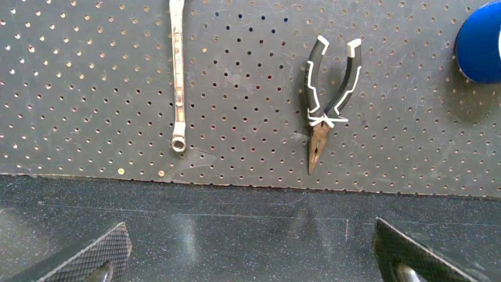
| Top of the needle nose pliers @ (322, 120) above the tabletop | 18.3 cm |
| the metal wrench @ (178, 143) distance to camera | 31.8 cm |
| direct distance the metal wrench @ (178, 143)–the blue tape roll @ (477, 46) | 35.2 cm |
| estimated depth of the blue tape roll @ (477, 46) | 27.0 cm |
